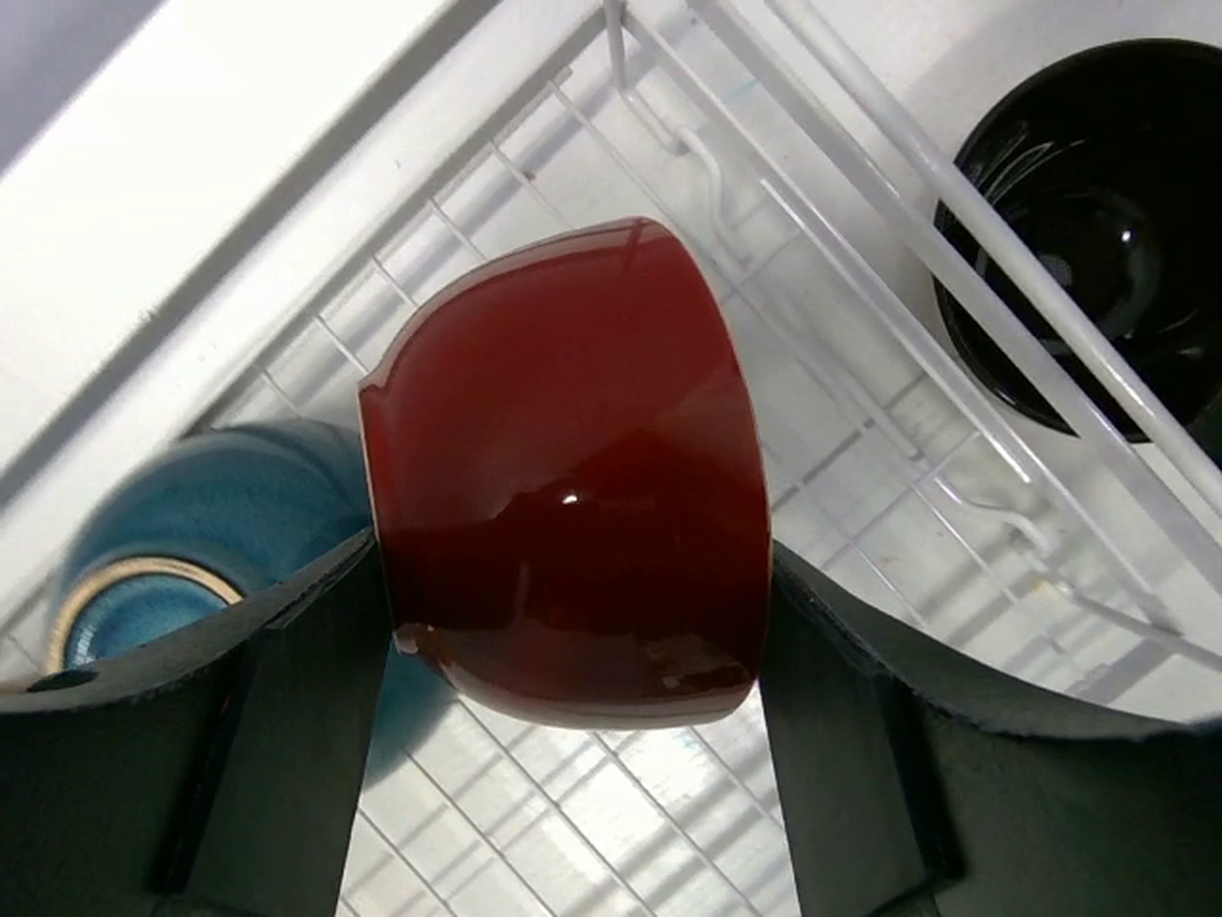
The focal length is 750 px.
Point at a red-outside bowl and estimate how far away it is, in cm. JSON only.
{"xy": [566, 472], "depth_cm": 12.0}
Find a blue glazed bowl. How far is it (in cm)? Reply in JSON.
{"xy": [222, 516], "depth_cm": 18.7}
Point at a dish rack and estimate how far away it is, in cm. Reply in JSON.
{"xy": [1054, 554], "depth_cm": 27.4}
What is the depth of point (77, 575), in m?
0.186
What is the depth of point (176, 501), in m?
0.190
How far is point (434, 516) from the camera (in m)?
0.125
